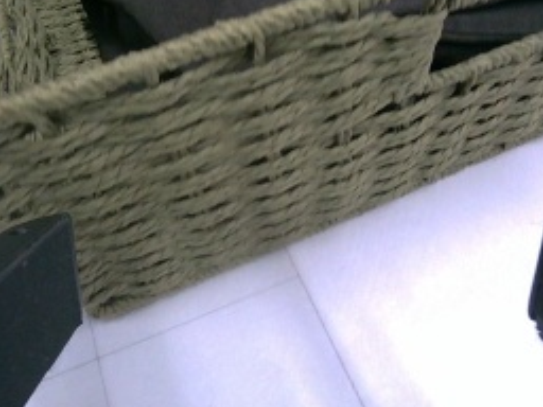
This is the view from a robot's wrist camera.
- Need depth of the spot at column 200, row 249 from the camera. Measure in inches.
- 7.1 inches
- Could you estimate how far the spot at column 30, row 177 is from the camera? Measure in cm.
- 12.2 centimetres
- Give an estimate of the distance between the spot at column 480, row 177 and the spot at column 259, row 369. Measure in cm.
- 13.9 centimetres
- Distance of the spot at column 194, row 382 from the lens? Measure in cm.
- 18.4 centimetres
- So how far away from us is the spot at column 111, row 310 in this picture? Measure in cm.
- 19.2 centimetres
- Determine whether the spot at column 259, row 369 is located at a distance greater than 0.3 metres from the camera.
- no
